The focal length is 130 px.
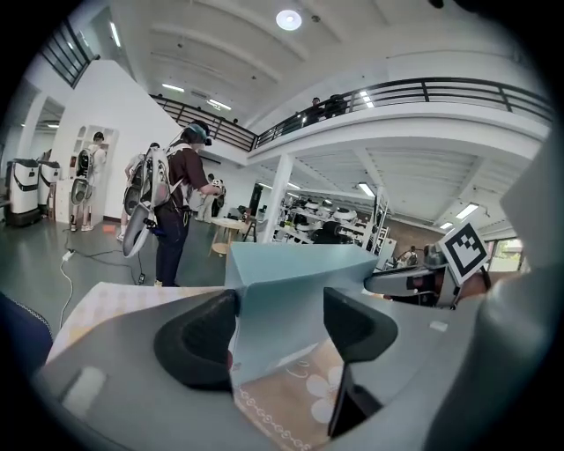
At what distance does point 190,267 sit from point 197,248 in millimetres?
677

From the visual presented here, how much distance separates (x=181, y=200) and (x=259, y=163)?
3.70m

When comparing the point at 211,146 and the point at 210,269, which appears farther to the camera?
the point at 211,146

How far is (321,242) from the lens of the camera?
162.2cm

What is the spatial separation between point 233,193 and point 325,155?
4209 mm

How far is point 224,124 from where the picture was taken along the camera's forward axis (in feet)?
12.59

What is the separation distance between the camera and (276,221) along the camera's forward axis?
301.4 cm

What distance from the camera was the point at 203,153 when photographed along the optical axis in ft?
14.05

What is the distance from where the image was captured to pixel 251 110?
18.372 feet

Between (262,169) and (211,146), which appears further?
(262,169)

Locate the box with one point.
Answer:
(290, 283)

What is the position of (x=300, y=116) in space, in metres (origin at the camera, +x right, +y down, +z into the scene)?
(0.499, -2.886, 2.956)

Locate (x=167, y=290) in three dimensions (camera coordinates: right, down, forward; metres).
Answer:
(-0.414, 0.240, 0.368)

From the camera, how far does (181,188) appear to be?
0.90 metres

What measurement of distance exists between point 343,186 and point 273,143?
3.01 meters

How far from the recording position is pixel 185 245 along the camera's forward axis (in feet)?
7.11

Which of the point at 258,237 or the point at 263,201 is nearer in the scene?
the point at 258,237

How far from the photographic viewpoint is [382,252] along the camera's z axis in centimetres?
521.0
